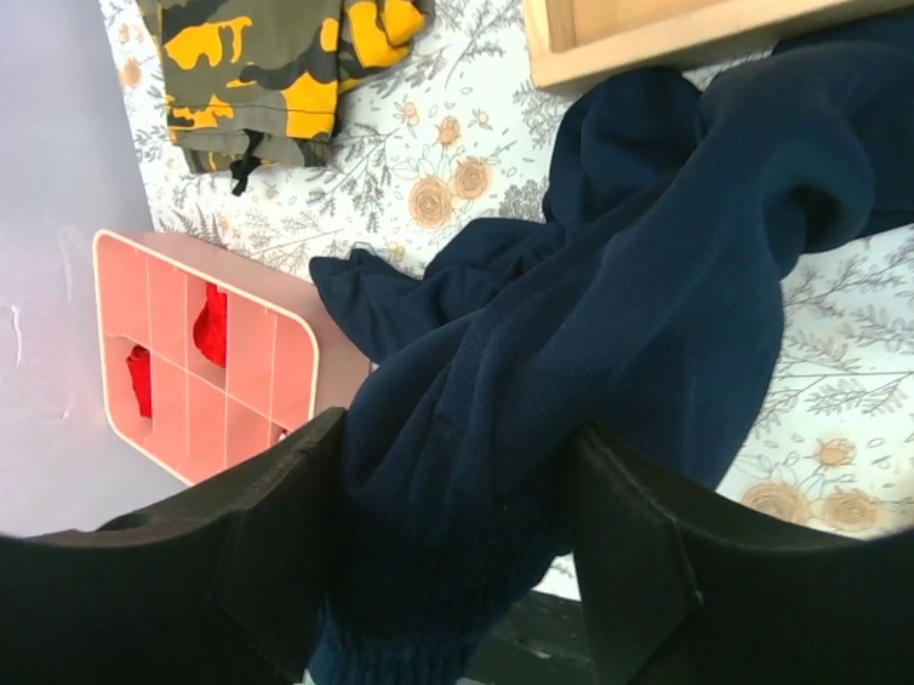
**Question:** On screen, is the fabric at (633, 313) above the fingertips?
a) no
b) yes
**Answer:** b

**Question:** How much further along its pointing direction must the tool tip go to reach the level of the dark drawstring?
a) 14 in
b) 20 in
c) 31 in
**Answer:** a

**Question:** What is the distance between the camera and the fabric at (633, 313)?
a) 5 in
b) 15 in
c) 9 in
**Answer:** a

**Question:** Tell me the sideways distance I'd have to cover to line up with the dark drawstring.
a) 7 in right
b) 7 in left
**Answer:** b

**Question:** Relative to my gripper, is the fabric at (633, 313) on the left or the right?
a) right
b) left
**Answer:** a

